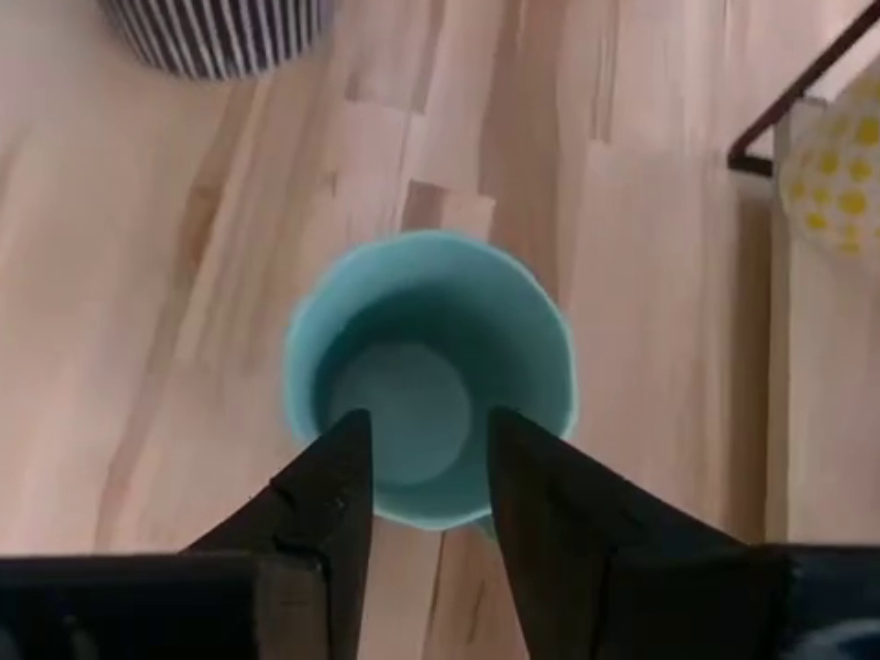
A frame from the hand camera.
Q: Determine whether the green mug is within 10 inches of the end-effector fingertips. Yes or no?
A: Yes.
